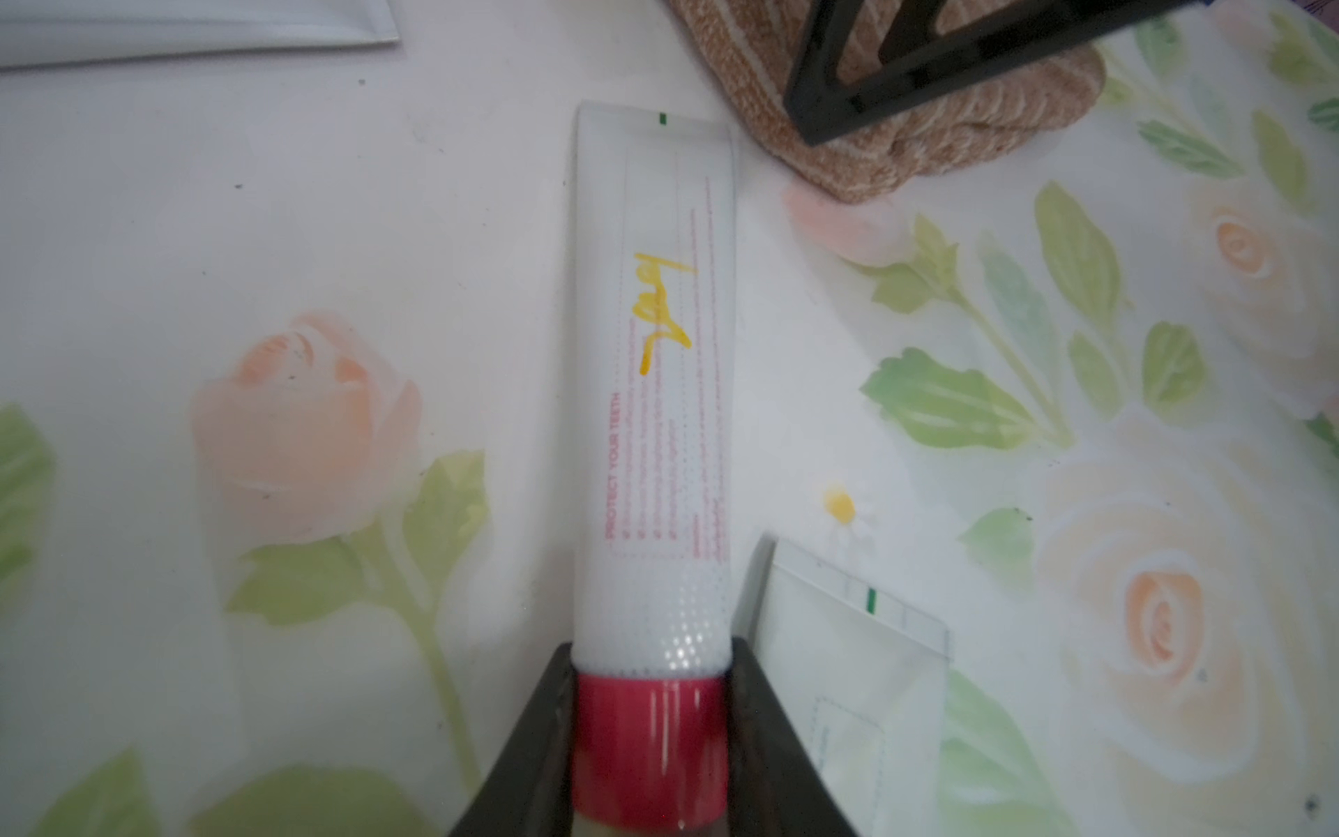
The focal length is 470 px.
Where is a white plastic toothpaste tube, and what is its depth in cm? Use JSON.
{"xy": [653, 161], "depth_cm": 13.6}
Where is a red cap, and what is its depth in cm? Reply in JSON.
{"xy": [648, 748], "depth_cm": 8.0}
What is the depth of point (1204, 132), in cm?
19.7
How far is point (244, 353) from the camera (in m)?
0.104
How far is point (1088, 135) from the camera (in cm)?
18.2
